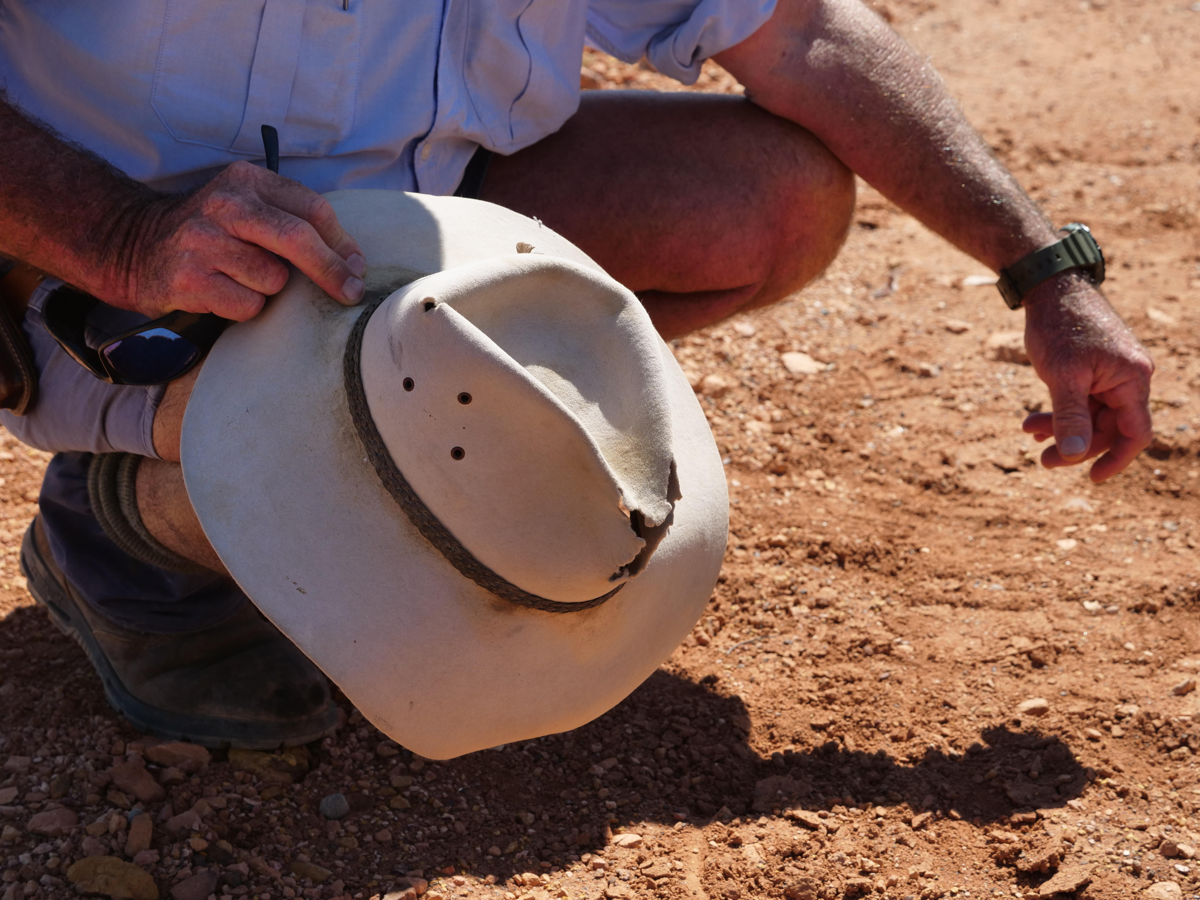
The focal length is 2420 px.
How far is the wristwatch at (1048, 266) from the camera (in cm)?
157.0
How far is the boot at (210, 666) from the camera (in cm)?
177.0
